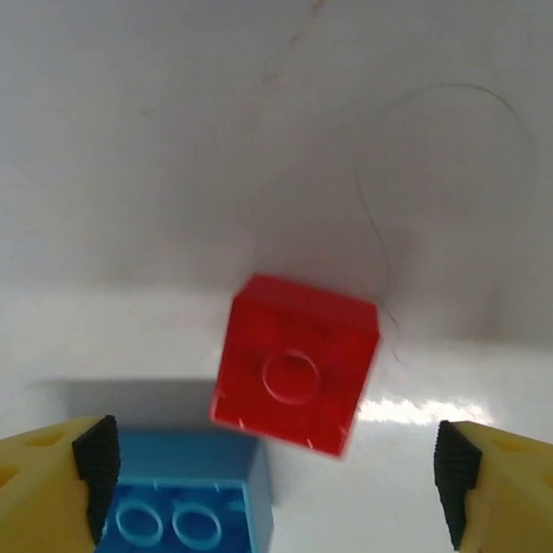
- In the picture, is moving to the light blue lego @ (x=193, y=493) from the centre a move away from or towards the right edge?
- away from
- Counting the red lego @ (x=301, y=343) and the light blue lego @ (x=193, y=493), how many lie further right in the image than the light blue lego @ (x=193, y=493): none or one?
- one
